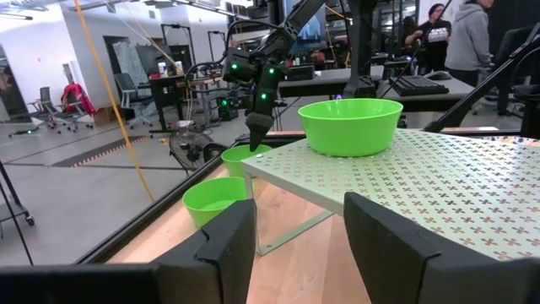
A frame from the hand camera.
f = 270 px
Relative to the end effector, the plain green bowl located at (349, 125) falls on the right.
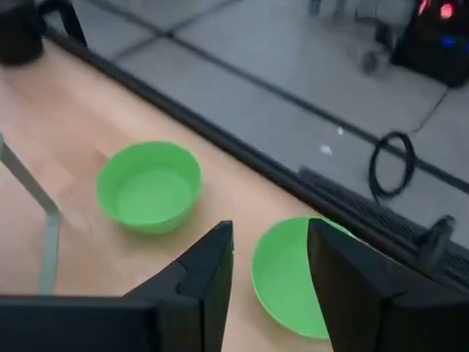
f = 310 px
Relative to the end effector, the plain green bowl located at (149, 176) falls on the left.
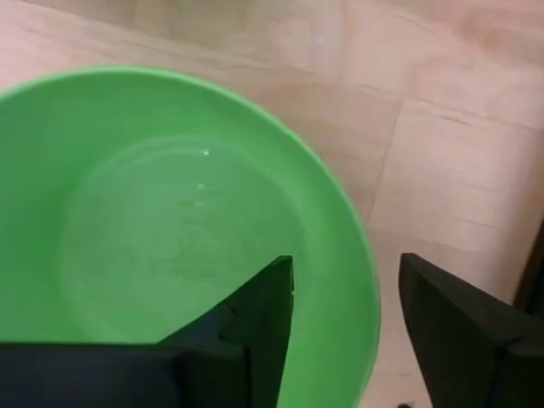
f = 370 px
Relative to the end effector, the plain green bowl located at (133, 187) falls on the left.
